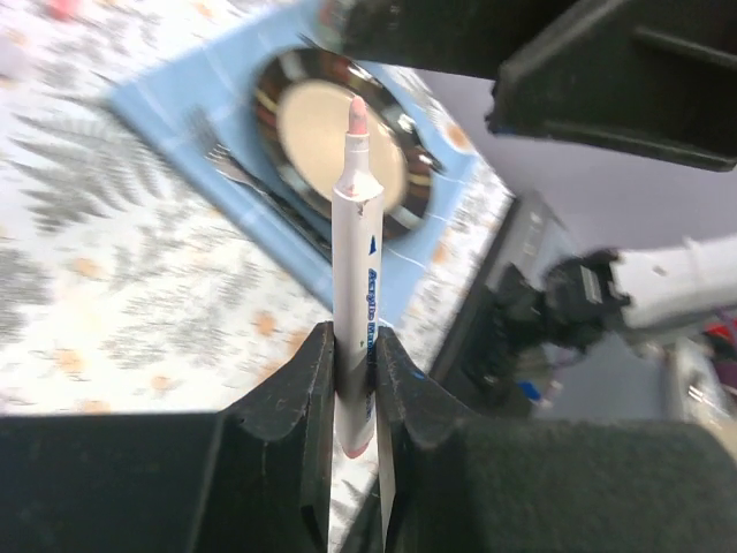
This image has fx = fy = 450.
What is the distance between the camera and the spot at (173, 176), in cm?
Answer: 35.7 centimeters
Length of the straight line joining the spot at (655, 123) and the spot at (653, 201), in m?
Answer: 0.654 meters
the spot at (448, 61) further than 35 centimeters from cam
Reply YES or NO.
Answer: NO
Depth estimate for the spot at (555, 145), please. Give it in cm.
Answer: 67.1 centimeters
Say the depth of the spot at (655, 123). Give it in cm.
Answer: 11.9 centimeters
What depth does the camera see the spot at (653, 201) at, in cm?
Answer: 66.2 centimeters
